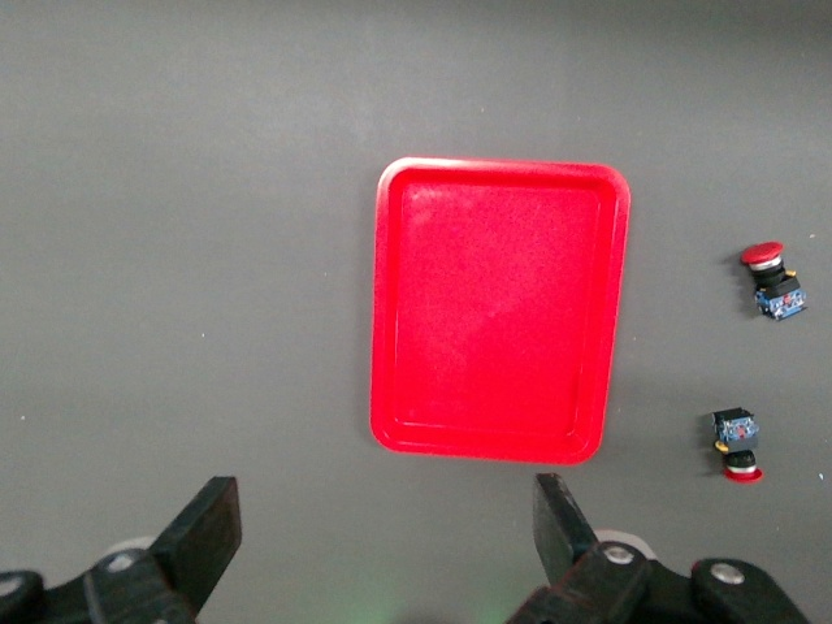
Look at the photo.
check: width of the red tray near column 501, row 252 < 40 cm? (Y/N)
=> Y
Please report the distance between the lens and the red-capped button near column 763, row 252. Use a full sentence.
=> In this image, the depth of the red-capped button near column 763, row 252 is roughly 52.3 cm.
